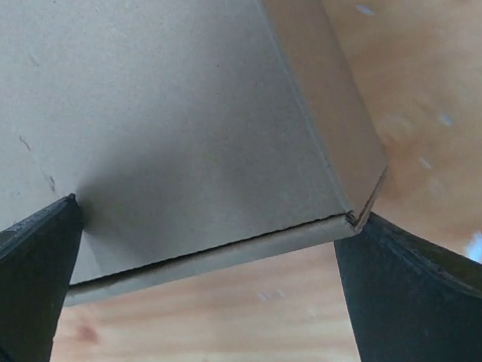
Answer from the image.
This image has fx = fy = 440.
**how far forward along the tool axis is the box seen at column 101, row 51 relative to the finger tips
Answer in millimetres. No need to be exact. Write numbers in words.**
twenty-three millimetres

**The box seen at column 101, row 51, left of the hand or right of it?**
left

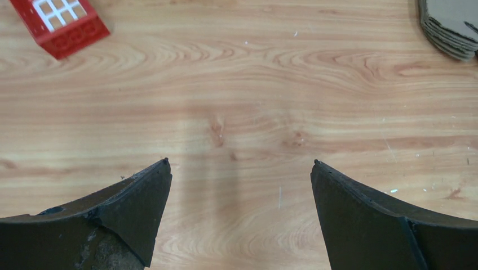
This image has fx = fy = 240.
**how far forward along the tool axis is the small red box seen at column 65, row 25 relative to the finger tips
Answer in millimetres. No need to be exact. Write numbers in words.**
one hundred sixty-two millimetres

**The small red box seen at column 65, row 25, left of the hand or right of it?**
left

